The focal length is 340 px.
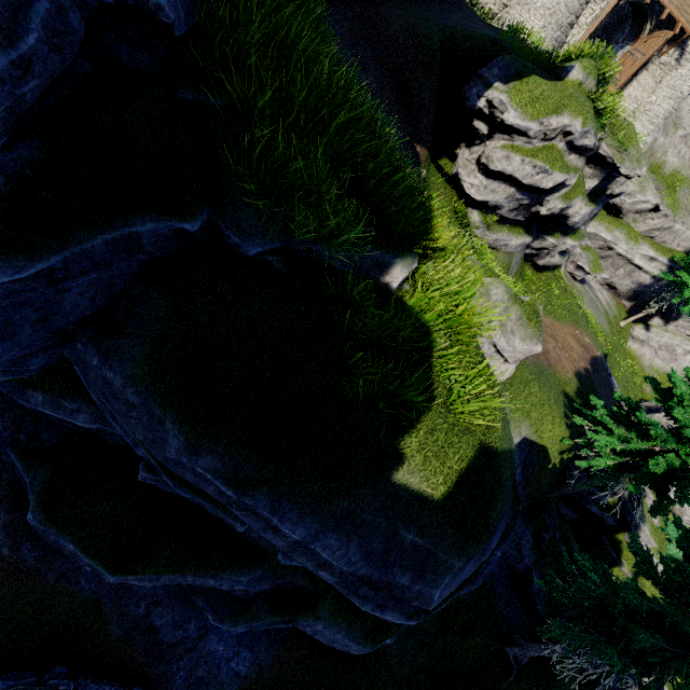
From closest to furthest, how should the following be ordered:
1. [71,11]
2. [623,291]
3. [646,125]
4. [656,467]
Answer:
[71,11] < [656,467] < [646,125] < [623,291]

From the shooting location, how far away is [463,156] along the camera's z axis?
14.4m

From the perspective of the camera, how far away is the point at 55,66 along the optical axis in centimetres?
288

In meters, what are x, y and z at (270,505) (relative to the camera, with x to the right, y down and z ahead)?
(-0.82, 1.75, 3.77)

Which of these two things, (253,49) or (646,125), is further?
(646,125)

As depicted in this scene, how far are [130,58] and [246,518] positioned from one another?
5134 millimetres

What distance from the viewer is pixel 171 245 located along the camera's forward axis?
3746mm

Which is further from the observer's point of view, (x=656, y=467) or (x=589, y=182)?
(x=589, y=182)

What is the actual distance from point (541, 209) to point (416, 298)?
45.7ft

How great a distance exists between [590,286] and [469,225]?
63.5 feet

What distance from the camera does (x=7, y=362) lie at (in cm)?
379

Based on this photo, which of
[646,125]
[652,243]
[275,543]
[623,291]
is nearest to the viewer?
[275,543]

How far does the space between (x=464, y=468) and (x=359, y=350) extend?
6.49 feet

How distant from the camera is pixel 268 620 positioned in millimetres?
8094

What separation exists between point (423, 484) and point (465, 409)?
1343 mm

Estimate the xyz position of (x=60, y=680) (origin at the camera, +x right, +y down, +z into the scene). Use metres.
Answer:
(-5.86, 6.93, 7.12)

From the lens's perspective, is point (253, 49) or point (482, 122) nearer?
point (253, 49)

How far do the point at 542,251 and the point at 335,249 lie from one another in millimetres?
20215

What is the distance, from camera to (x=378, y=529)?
383cm

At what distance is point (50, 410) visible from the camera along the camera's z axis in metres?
6.84

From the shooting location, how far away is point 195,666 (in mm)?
8453

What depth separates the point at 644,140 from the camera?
2141 cm

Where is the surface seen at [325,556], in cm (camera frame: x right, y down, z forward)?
(-22, 238, 388)
